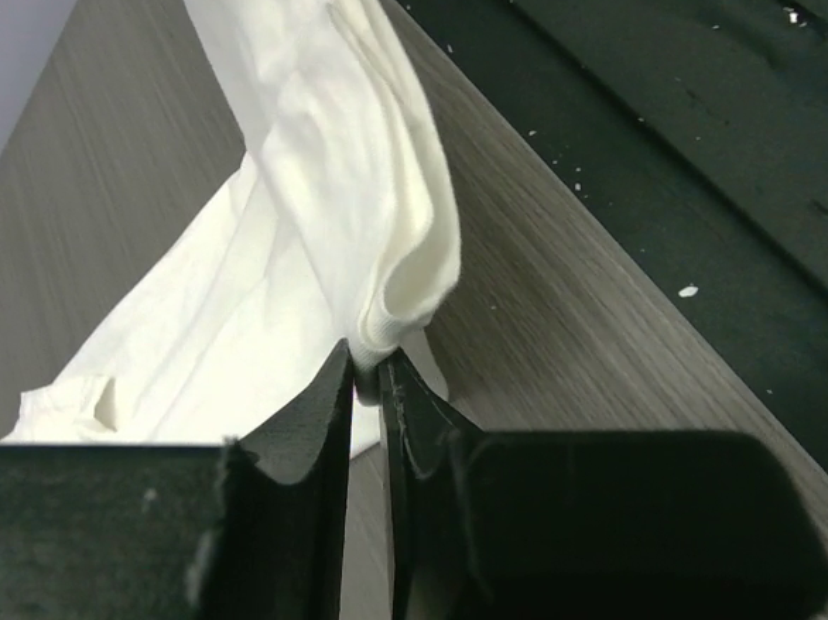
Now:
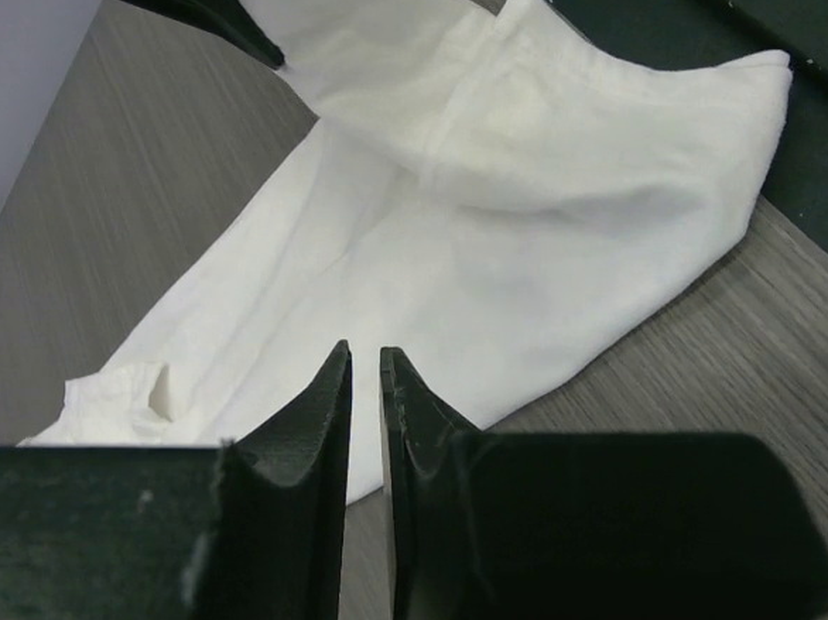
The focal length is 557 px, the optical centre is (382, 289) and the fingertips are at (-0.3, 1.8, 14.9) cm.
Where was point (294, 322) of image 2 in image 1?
[224, 340]
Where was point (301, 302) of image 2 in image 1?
[231, 322]
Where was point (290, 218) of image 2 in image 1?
[224, 240]
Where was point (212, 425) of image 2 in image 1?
[151, 434]
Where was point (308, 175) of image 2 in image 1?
[241, 201]
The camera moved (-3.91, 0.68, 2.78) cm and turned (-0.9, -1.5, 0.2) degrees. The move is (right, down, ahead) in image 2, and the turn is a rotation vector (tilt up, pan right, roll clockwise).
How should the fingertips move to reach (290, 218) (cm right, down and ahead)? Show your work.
In image 1: (224, 240)
Lens distortion: small
With the camera's turn undone = (224, 240) rotated by (0.9, 1.5, -0.2) degrees = (239, 232)
Parallax in x = 239 - 290 = -51 px
Pixels from centre = 239 - 382 = -143 px
Depth = (focal length × move right - pixels from centre × move ahead) / parallax = (557 × (-3.91) - (-143) × 2.78) / (-51) = (-2177.87 - (-397.54)) / (-51) = -1780.33 / (-51) = 34.9 cm
Right of the camera = (x - centre x) × depth / focal length = (290 - 382) × 34.9 / 557 = -5.8 cm
Down from the camera = (y - centre y) × depth / focal length = (218 - 289) × 34.9 / 557 = -4.4 cm
Offset = (right, down, depth) - fingertips = (-5.8, -4.4, 34.9) - (-0.3, 1.8, 14.9) = (-5.5, -6.2, 20.0) cm
Is that point where the fingertips would close? no
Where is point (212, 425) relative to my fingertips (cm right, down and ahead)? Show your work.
In image 1: (151, 434)
Lens distortion: small
With the camera's turn undone = (151, 434) rotated by (0.9, 1.5, -0.2) degrees = (169, 424)
Parallax in x = 169 - 212 = -43 px
Pixels from centre = 169 - 382 = -213 px
Depth = (focal length × move right - pixels from centre × move ahead) / parallax = (557 × (-3.91) - (-213) × 2.78) / (-43) = (-2177.87 - (-592.14)) / (-43) = -1585.73 / (-43) = 36.9 cm
Right of the camera = (x - centre x) × depth / focal length = (212 - 382) × 36.9 / 557 = -11.3 cm
Down from the camera = (y - centre y) × depth / focal length = (425 - 289) × 36.9 / 557 = 9.0 cm
Offset = (right, down, depth) - fingertips = (-11.3, 9.0, 36.9) - (-0.3, 1.8, 14.9) = (-11.0, 7.2, 22.0) cm
Is that point where the fingertips would close? no
